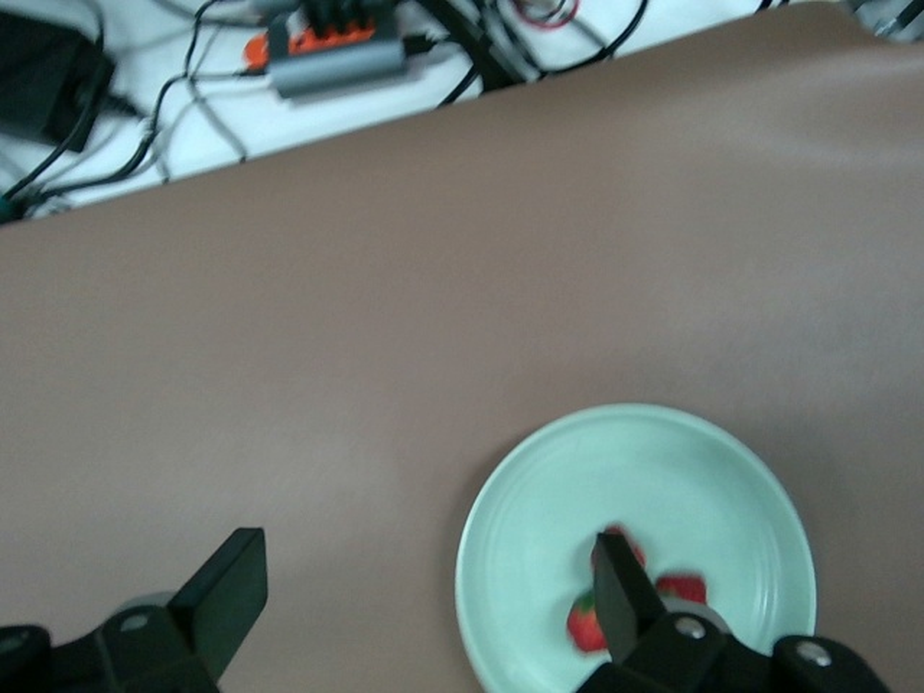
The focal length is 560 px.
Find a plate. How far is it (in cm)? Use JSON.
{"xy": [656, 469], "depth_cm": 34.0}
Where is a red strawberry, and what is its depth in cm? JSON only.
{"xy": [585, 631], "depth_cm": 30.7}
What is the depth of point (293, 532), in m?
0.35
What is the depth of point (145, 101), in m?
0.41
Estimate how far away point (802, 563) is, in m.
0.31
